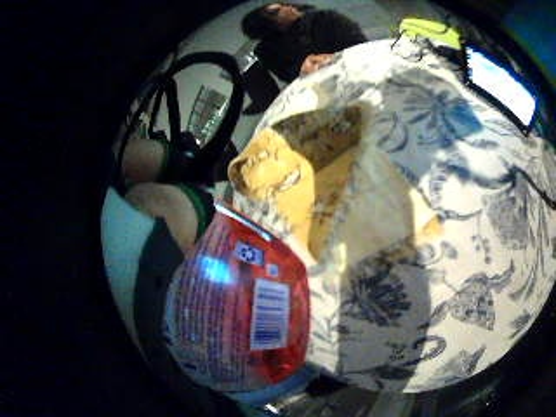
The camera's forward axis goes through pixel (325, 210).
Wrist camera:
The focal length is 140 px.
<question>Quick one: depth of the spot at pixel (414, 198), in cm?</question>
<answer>roughly 12.3 centimeters</answer>
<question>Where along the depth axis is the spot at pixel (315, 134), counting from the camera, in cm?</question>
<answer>roughly 16.5 centimeters</answer>
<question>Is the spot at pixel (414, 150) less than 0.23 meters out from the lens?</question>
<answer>yes</answer>
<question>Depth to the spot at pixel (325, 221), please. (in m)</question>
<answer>roughly 0.163 meters</answer>
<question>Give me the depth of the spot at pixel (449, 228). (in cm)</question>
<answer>roughly 9.9 centimeters</answer>
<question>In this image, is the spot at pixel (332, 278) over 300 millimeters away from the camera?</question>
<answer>no</answer>
